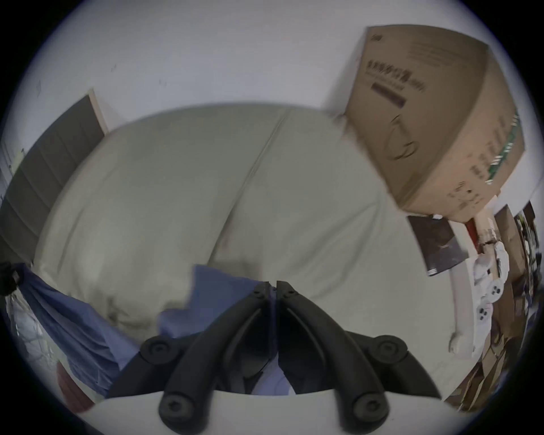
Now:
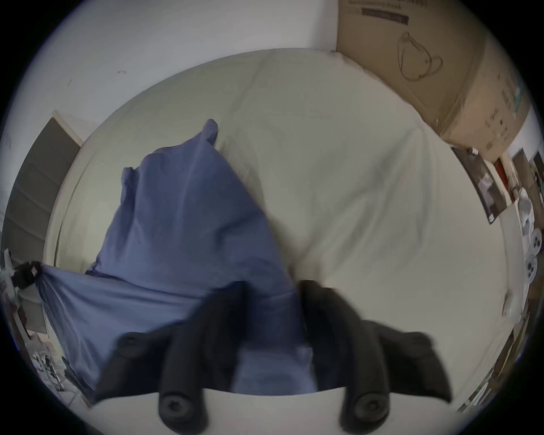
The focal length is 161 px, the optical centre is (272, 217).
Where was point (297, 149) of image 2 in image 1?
[276, 217]
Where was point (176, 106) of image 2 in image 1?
[204, 152]
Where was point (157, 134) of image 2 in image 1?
[189, 175]
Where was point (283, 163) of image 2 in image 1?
[265, 225]
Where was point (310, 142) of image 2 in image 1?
[285, 214]
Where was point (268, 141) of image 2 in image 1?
[261, 209]
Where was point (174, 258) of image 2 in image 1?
[198, 263]
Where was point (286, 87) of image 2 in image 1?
[284, 162]
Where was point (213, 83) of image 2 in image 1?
[234, 139]
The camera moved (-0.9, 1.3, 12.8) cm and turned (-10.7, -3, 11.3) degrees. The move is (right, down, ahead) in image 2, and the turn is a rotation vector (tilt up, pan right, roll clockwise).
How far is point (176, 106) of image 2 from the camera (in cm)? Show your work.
In image 1: (204, 152)
Lens distortion: too large to triangulate
Depth by eye ≈ 23.2 cm
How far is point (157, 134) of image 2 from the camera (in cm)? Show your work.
In image 1: (189, 175)
Lens distortion: too large to triangulate
Depth by eye ≈ 19.7 cm
